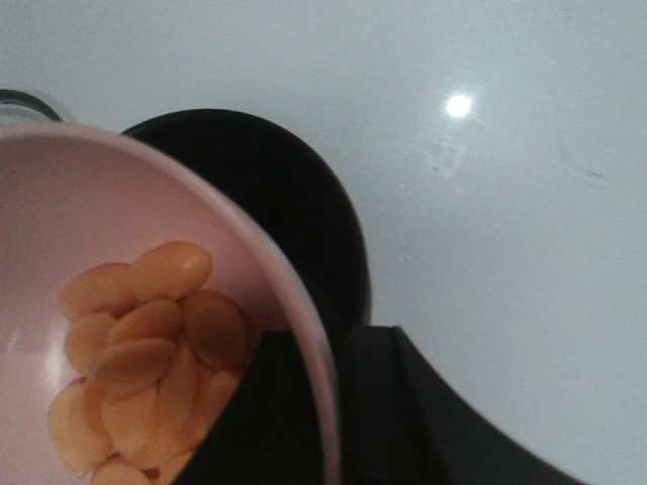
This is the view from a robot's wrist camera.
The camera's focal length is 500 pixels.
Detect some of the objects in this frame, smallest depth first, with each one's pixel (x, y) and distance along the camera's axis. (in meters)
- orange bean: [174, 270]; 0.147 m
- orange bean: [130, 420]; 0.148 m
- orange bean: [215, 326]; 0.148 m
- orange bean: [216, 389]; 0.149 m
- orange bean: [125, 367]; 0.149 m
- orange bean: [78, 445]; 0.149 m
- orange bean: [177, 389]; 0.150 m
- orange bean: [156, 318]; 0.151 m
- orange bean: [100, 288]; 0.151 m
- orange bean: [87, 336]; 0.151 m
- orange bean: [94, 397]; 0.151 m
- black bowl: [272, 174]; 0.289 m

